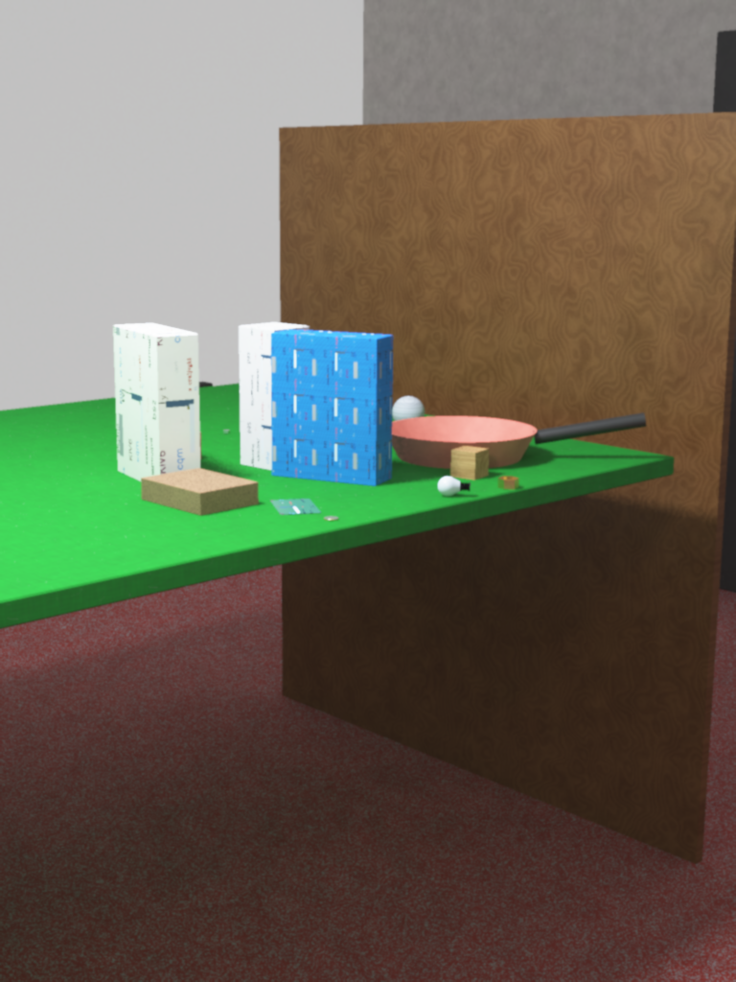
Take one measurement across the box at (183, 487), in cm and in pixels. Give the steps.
Real size ≈ 15.9 cm
Edge pixels: (141, 478), (255, 504)
Size in the image = √((255 − 141)² + (504 − 478)²) = 117 px
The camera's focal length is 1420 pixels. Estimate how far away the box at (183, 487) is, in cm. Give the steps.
Depth = focal length × real size ÷ size in the image = 1420 × 15.9 ÷ 117 = 193.0 cm
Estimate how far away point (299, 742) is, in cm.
299.0
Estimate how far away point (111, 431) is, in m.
2.429
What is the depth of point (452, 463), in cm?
206.8
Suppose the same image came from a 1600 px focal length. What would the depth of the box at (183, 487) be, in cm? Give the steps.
Depth = focal length × real size ÷ size in the image = 1600 × 15.9 ÷ 117 = 217.4 cm
